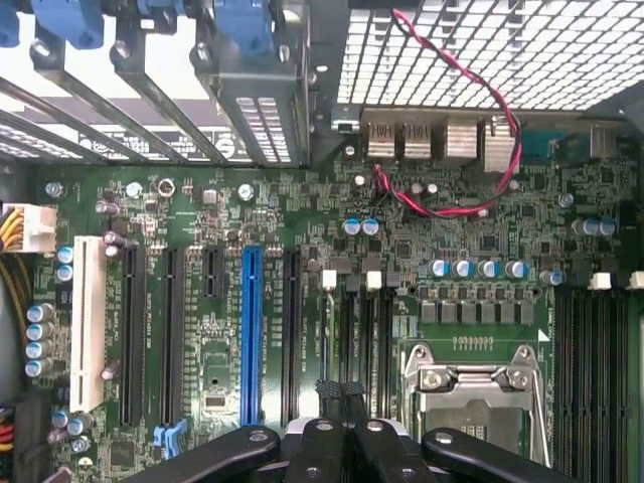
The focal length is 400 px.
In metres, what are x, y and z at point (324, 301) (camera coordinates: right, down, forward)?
(0.002, 0.028, 0.204)

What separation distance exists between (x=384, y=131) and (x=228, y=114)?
90 millimetres

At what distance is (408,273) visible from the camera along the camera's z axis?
0.21 m

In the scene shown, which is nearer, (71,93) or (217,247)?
(71,93)

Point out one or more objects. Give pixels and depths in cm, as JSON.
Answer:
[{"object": "board", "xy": [302, 201], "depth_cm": 21.0}]

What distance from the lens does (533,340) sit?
0.690 feet

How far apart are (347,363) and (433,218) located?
0.09 meters

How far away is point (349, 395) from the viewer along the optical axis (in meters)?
0.13

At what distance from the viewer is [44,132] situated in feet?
0.51

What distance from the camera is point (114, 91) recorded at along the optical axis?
0.379ft

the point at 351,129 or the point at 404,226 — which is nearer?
the point at 351,129

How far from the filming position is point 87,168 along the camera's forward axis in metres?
0.21

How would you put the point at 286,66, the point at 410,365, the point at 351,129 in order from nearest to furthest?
the point at 286,66
the point at 351,129
the point at 410,365

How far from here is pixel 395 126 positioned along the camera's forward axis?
19.4 cm

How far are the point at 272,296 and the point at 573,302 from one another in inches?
6.30

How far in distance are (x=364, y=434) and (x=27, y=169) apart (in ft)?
0.70

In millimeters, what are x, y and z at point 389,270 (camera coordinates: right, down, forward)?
(36, 13, 209)

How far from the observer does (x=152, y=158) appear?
19.9cm
